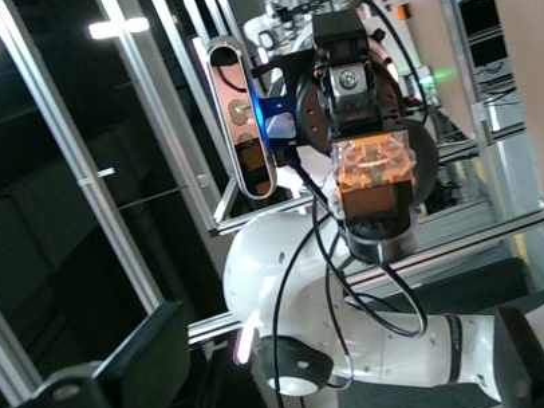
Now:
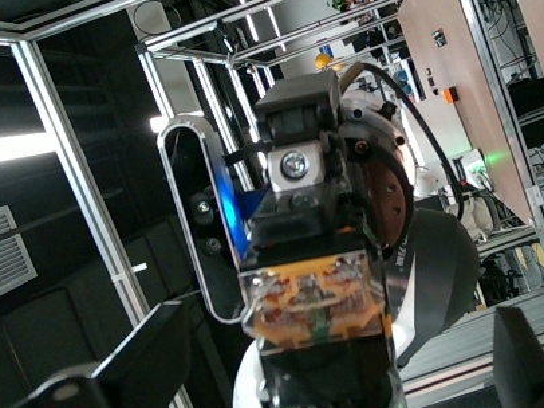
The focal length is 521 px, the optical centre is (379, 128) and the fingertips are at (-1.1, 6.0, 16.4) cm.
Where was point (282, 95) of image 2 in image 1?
[332, 30]
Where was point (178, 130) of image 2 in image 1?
[219, 49]
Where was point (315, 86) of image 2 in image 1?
[355, 24]
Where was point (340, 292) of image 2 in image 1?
[390, 155]
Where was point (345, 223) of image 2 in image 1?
[387, 116]
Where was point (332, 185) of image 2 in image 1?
[371, 93]
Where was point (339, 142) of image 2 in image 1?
[368, 63]
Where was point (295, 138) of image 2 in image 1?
[344, 61]
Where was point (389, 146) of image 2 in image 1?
[383, 65]
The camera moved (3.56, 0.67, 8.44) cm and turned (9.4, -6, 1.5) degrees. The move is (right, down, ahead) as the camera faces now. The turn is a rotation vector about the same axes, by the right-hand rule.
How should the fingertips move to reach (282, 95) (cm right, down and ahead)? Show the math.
Same point in image 1: (332, 30)
Lens distortion: small
Corrected for the turn = (332, 30) rotated by (-9.4, 6, -1.5) degrees = (386, 117)
Parallax in x = 386 - 282 = 104 px
Pixels from centre = 386 - 379 = 7 px
Depth = (focal length * move right - pixels from centre * move ahead) / parallax = (521 * 3.56 - 7 * 8.44) / 104 = (1854.76 - 59.08) / 104 = 1795.68 / 104 = 17.3 cm
Right of the camera = (x - centre x) * depth / focal length = (282 - 379) * 17.3 / 521 = -3.2 cm
Down from the camera = (y - centre y) * depth / focal length = (95 - 128) * 17.3 / 521 = -1.1 cm
Offset = (right, down, depth) - fingertips = (-3.2, -1.1, 17.3) - (-1.1, 6.0, 16.4) = (-2.1, -7.1, 0.9) cm
Between the fingers? no
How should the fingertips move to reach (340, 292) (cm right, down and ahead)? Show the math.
Same point in image 1: (390, 155)
Lens distortion: small
Corrected for the turn = (390, 155) rotated by (-9.4, 6, -1.5) degrees = (448, 242)
Parallax in x = 448 - 340 = 108 px
Pixels from centre = 448 - 379 = 69 px
Depth = (focal length * move right - pixels from centre * move ahead) / parallax = (521 * 3.56 - 69 * 8.44) / 108 = (1854.76 - 582.36) / 108 = 1272.4 / 108 = 11.8 cm
Right of the camera = (x - centre x) * depth / focal length = (340 - 379) * 11.8 / 521 = -0.9 cm
Down from the camera = (y - centre y) * depth / focal length = (292 - 128) * 11.8 / 521 = 3.7 cm
Offset = (right, down, depth) - fingertips = (-0.9, 3.7, 11.8) - (-1.1, 6.0, 16.4) = (0.2, -2.3, -4.6) cm
Between the fingers? no
